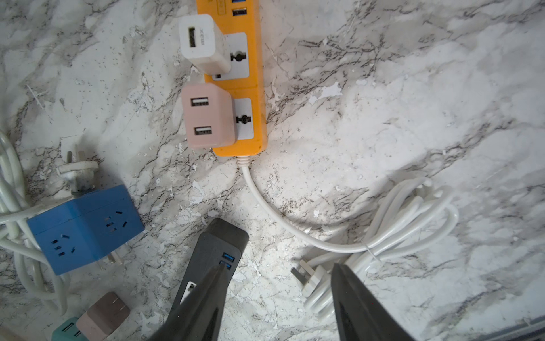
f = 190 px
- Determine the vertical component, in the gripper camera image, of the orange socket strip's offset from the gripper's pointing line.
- up: 72 mm
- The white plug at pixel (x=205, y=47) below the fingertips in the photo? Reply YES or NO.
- NO
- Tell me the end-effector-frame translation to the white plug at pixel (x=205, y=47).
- left: 49 mm, up: 99 mm and forward: 91 mm
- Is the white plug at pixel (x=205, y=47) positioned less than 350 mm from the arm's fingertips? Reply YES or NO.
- YES
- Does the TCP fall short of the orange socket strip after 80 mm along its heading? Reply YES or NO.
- YES
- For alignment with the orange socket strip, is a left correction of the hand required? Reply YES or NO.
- YES
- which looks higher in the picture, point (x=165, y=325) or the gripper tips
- the gripper tips
